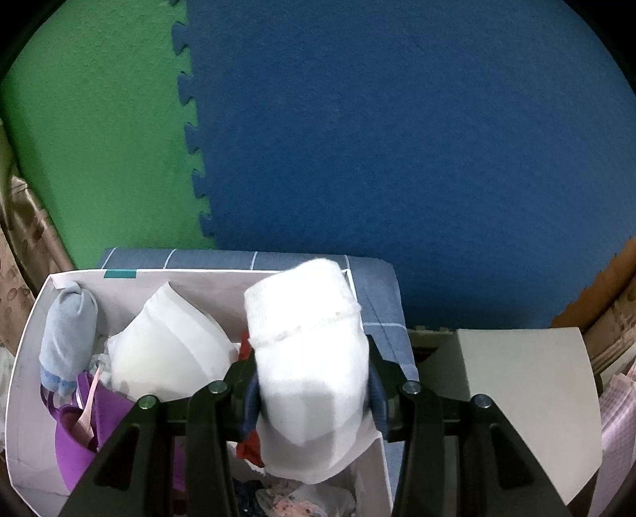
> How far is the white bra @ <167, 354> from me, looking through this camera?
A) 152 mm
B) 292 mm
A
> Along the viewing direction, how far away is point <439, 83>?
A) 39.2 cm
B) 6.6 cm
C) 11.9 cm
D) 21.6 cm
D
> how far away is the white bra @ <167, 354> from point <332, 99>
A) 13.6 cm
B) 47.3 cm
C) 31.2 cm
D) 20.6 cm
C
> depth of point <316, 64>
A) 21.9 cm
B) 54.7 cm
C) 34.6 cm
A
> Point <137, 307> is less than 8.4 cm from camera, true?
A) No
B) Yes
A
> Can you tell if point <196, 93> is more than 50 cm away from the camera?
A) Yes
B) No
B
